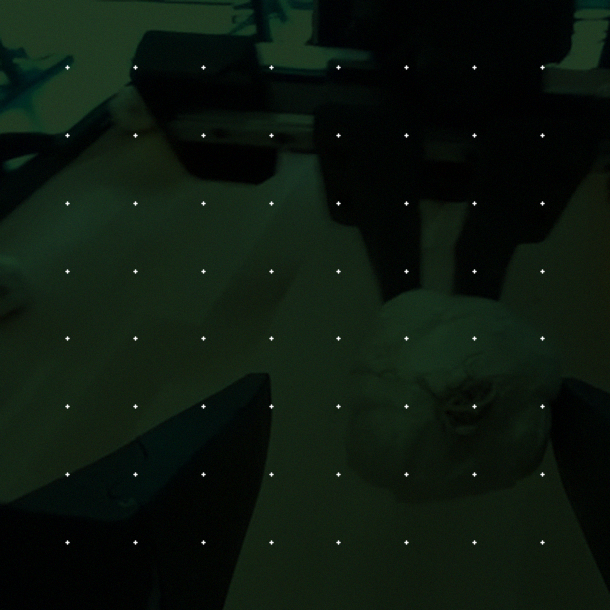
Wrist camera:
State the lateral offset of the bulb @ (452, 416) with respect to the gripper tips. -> right: 0.5 cm
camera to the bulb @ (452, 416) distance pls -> ~8.8 cm
